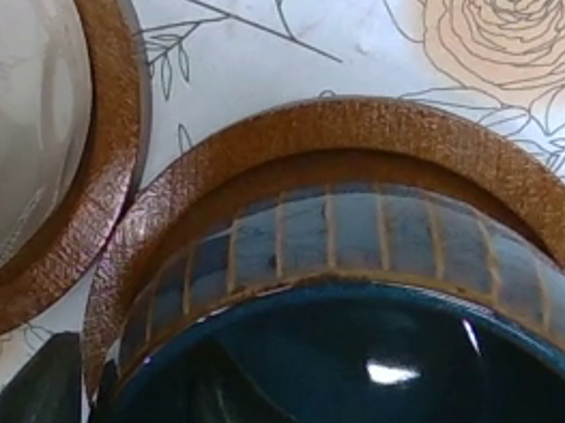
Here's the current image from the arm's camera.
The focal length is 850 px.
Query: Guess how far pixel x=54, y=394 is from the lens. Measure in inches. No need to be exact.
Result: 4
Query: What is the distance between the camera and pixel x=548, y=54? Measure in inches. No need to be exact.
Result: 7
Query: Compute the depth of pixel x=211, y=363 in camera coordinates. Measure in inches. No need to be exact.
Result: 5
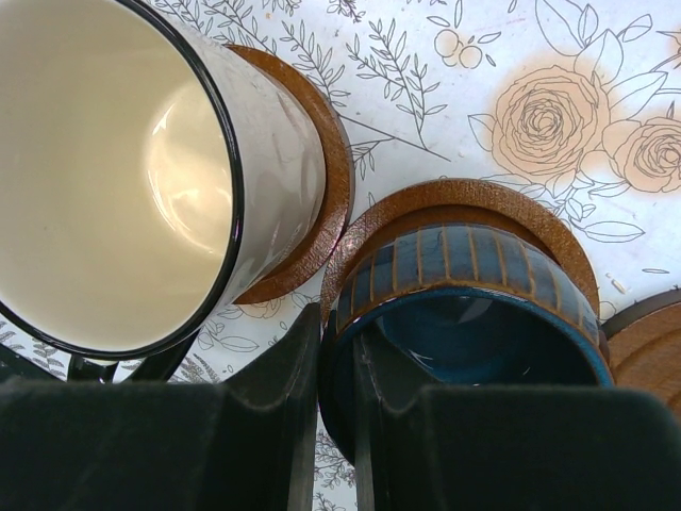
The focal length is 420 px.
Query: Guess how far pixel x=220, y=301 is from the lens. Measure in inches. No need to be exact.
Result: 4
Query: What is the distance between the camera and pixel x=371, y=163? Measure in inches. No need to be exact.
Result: 7
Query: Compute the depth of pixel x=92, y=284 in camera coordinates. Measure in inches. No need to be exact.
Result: 5
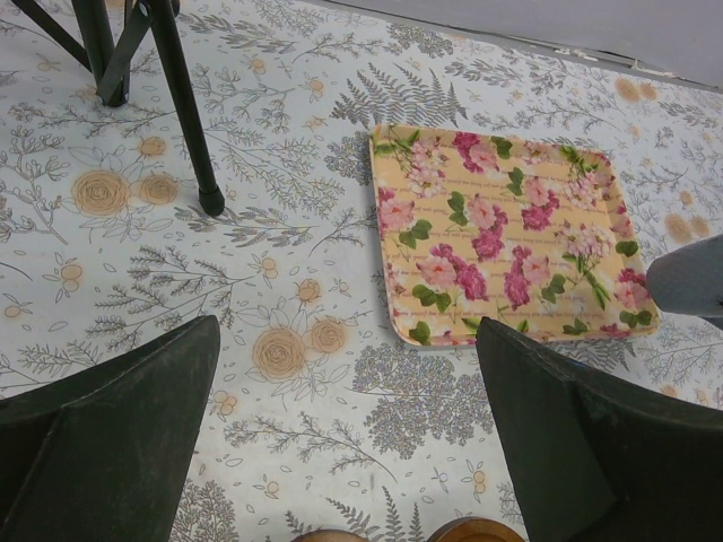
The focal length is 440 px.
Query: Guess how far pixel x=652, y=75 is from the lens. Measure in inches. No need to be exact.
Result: 25
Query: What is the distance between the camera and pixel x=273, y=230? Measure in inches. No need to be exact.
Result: 14
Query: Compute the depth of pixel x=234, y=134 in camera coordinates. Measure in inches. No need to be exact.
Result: 15
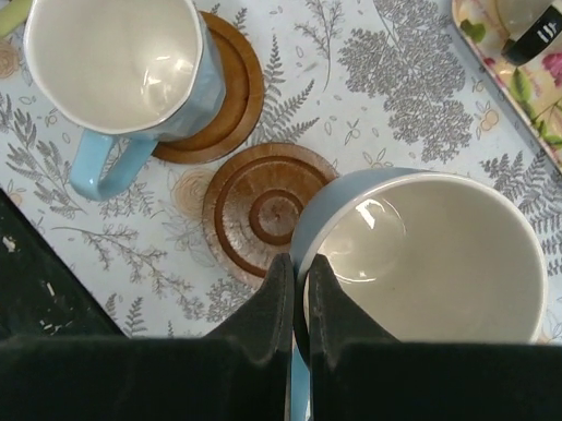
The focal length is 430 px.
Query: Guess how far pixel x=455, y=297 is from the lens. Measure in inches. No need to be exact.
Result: 7
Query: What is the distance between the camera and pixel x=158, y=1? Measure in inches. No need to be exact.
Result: 9
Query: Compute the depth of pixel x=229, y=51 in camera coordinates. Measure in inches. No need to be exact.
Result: 12
